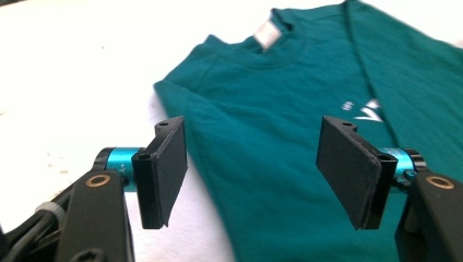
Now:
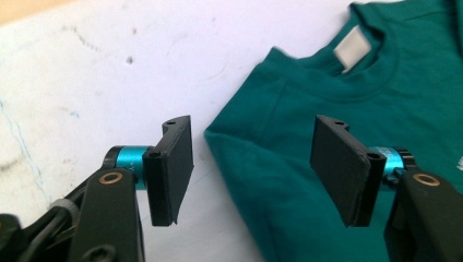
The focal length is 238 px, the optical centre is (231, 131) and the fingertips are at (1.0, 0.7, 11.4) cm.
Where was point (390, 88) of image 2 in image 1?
[297, 60]
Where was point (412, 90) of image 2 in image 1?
[314, 61]
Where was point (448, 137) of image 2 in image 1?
[337, 89]
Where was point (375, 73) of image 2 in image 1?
[284, 50]
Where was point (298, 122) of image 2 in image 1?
[225, 81]
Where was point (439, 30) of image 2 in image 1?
[337, 26]
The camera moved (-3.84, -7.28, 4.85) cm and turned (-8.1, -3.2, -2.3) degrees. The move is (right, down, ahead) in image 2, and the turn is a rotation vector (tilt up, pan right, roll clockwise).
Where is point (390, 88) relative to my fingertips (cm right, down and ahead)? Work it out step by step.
Match in image 1: (297, 60)
Lens distortion: small
Corrected for the turn = (297, 60) rotated by (8.1, 3.2, 2.3) degrees = (319, 23)
Parallax in x = 319 - 390 = -71 px
Pixels from centre = 319 - 231 = 88 px
Depth = (focal length * move right - pixels from centre * move ahead) / parallax = (238 * (-3.84) - 88 * 4.85) / (-71) = (-913.92 - 426.8) / (-71) = -1340.72 / (-71) = 18.9 cm
Right of the camera: about 12.8 cm
Down from the camera: about -3.4 cm
From the fingertips = (right, down, depth) - fingertips = (12.8, -3.4, 18.9) - (1.0, 0.7, 11.4) = (11.8, -4.1, 7.5) cm
Between the fingers? no
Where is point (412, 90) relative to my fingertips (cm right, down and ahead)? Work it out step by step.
Match in image 1: (314, 61)
Lens distortion: small
Corrected for the turn = (314, 61) rotated by (8.1, 3.2, 2.3) degrees = (338, 25)
Parallax in x = 338 - 412 = -74 px
Pixels from centre = 338 - 231 = 107 px
Depth = (focal length * move right - pixels from centre * move ahead) / parallax = (238 * (-3.84) - 107 * 4.85) / (-74) = (-913.92 - 518.95) / (-74) = -1432.87 / (-74) = 19.4 cm
Right of the camera = (x - centre x) * depth / focal length = (412 - 231) * 19.4 / 238 = 14.8 cm
Down from the camera = (y - centre y) * depth / focal length = (90 - 131) * 19.4 / 238 = -3.3 cm
From the fingertips = (right, down, depth) - fingertips = (14.8, -3.3, 19.4) - (1.0, 0.7, 11.4) = (13.8, -4.0, 8.0) cm
Between the fingers? no
